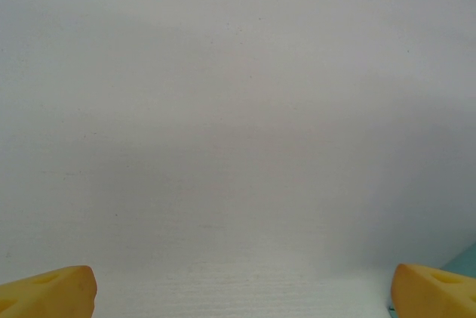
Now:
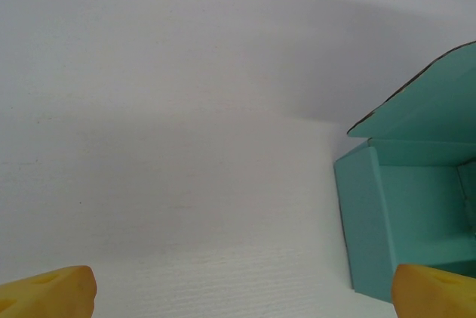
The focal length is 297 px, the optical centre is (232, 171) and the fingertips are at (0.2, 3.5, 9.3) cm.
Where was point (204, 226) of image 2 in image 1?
[230, 247]
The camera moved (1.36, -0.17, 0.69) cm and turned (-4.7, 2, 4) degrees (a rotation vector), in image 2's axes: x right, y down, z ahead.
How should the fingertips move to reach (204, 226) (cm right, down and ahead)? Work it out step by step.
In image 1: (230, 247)
Lens distortion: small
With the camera's turn undone = (230, 247) rotated by (4.7, -2, -4) degrees = (224, 222)
Disparity in x = 224 − 204 = 20 px
Pixels from centre = 224 − 232 = -8 px
Depth = (focal length × move right − pixels from centre × move ahead) / disparity = (297 × 1.36 − (-8) × 0.69) / 20 = (403.92 − (-5.52)) / 20 = 409.44 / 20 = 20.5 cm
Right of the camera = (x − centre x) × depth / focal length = (204 − 232) × 20.5 / 297 = -1.9 cm
Down from the camera = (y − centre y) × depth / focal length = (226 − 171) × 20.5 / 297 = 3.8 cm
Offset = (right, down, depth) − fingertips = (-1.9, 3.8, 20.5) − (0.2, 3.5, 9.3) = (-2.1, 0.3, 11.2) cm
Is that point where the fingertips would close? no
